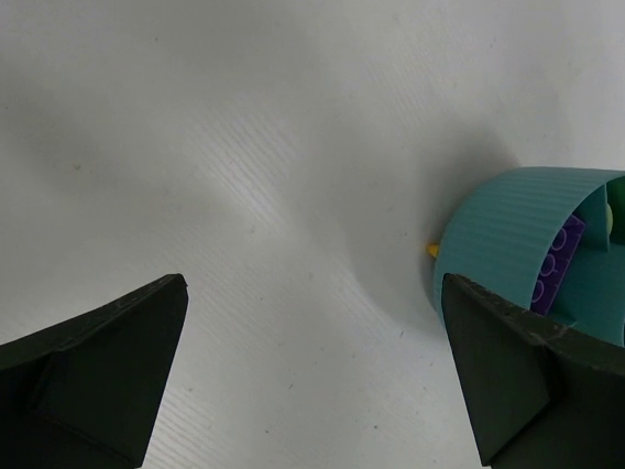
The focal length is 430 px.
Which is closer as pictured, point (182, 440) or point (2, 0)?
point (2, 0)

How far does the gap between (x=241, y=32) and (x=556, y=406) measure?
0.215 meters

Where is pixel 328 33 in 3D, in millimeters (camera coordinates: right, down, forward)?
(9, -113, 241)

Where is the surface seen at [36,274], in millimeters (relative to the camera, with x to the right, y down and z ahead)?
(-129, 19, 205)

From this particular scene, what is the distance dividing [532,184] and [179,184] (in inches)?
7.95

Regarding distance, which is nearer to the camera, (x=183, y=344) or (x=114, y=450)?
(x=114, y=450)

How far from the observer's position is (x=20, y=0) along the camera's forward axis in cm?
18.3

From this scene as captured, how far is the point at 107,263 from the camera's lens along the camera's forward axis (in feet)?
0.711

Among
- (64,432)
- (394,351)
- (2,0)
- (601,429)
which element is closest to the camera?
(601,429)

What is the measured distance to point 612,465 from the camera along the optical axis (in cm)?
6.2

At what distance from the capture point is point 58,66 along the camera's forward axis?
0.632ft

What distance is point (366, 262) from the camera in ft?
0.929

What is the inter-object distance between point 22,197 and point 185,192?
2.80 inches

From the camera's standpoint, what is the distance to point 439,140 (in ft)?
0.946

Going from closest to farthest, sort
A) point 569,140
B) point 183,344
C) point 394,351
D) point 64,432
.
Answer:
1. point 64,432
2. point 183,344
3. point 394,351
4. point 569,140

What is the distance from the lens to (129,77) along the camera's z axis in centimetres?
20.5

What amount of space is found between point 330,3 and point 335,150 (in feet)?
0.264

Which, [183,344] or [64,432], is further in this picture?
[183,344]

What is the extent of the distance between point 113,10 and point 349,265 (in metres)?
0.185

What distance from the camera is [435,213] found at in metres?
0.299

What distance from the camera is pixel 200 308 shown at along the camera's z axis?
24.2 centimetres

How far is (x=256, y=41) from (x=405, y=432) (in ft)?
0.966

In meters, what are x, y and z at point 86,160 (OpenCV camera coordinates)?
(-0.106, -0.035, 0.204)
